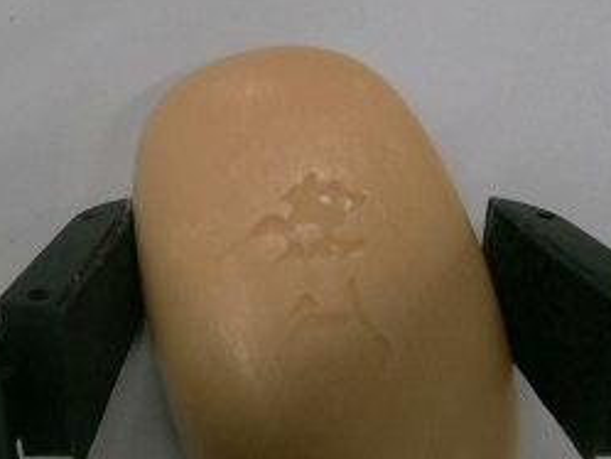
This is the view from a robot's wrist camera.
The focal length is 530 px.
The distance from the camera to the peach soap bar at column 325, row 278 is 7.6 centimeters.
Ranking the surface at column 487, row 416 and the surface at column 398, row 67 by depth, the farther comes out as the surface at column 398, row 67.
The camera sees the surface at column 464, row 94 at a depth of 12.4 centimeters.
The estimated depth of the surface at column 325, row 452 from the camera is 7.2 centimeters.
